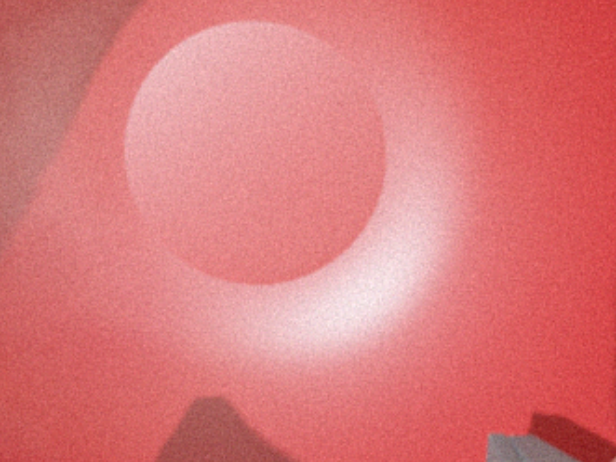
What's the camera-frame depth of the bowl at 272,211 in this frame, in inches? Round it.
6 in.
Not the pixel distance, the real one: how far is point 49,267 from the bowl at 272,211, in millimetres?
52 mm.
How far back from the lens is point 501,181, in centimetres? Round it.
13 cm.
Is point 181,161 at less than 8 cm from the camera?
No.
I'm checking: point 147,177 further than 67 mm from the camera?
Yes.
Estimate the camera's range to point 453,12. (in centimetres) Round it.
12 cm.
